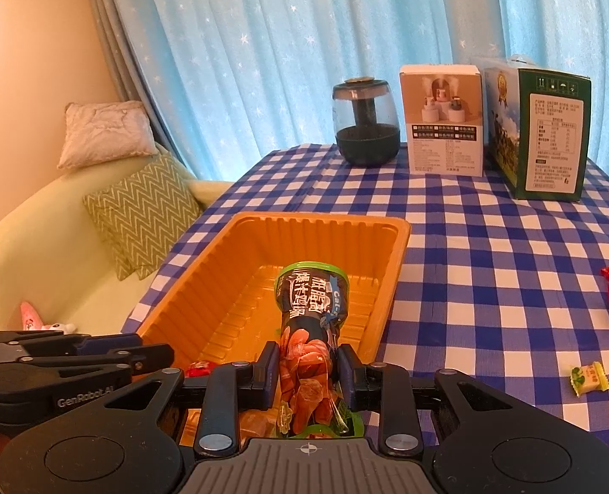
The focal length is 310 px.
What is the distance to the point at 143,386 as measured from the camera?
7.5 cm

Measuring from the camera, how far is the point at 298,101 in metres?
0.935

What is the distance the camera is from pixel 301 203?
519 millimetres

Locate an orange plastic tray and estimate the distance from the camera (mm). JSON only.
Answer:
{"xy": [322, 221], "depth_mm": 348}

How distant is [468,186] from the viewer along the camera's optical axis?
1.520 feet

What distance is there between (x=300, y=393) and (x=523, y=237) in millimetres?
366

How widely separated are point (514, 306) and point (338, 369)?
24.8cm

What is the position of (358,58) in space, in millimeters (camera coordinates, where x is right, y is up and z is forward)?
(138, 503, 727)

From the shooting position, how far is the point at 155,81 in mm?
1137

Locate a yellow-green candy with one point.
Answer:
[588,378]

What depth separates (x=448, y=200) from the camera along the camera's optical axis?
44.2 cm

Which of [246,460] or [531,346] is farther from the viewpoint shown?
[531,346]

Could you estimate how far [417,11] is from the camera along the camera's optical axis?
60.9 centimetres

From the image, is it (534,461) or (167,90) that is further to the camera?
(167,90)

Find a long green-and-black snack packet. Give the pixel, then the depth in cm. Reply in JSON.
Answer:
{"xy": [309, 321], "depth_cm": 14.5}

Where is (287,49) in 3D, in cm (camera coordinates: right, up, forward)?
(-5.2, 59.8, 82.1)

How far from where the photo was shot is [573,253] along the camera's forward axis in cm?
29.0

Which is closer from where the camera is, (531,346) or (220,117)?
(531,346)

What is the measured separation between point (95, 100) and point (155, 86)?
0.395m

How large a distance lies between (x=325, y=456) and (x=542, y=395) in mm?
251
